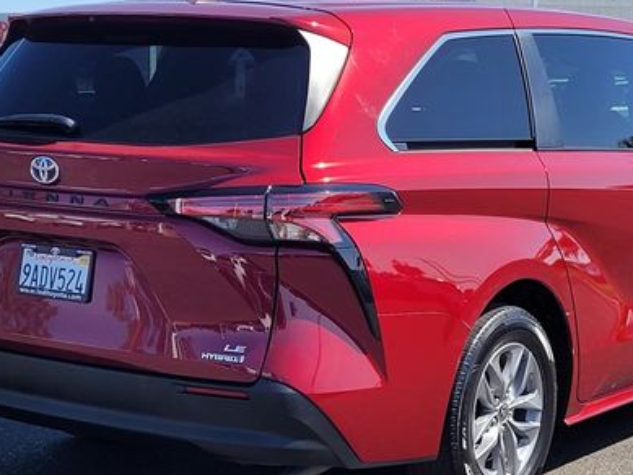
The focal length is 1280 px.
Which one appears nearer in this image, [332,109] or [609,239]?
[332,109]

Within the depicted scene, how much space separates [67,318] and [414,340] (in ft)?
3.68

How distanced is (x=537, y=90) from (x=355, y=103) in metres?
1.06

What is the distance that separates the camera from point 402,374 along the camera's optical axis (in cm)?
409

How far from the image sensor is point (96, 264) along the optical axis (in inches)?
163

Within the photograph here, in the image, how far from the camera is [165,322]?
403cm

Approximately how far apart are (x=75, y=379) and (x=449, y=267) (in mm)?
1264

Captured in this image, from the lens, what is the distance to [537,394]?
473 cm

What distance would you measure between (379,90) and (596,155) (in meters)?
1.24

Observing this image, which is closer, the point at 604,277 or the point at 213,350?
the point at 213,350

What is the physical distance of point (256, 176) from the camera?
154 inches

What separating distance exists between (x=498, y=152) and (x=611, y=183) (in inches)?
27.3

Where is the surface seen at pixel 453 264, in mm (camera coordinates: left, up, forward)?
(-451, -88, 4225)

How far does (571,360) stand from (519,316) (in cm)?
45

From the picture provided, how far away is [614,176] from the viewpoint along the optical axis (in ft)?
16.7

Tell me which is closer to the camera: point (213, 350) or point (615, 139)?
point (213, 350)

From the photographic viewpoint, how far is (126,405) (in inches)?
161

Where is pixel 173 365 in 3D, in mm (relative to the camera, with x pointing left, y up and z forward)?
(443, -396, 4008)

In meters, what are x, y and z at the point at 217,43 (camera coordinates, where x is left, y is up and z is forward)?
(0.32, 0.63, 4.24)

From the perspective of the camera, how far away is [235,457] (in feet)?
12.9

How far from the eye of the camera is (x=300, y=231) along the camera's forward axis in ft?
12.7
